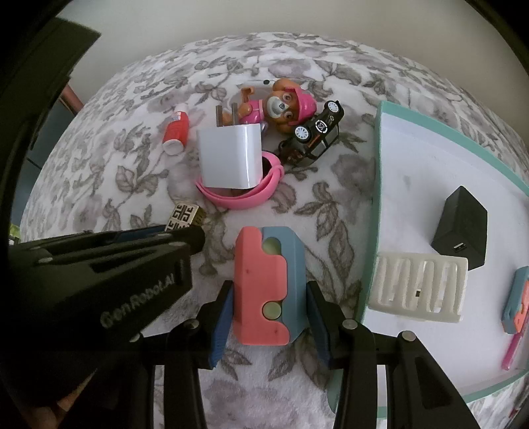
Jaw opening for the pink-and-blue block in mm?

About 40 mm

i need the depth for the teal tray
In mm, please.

About 110 mm

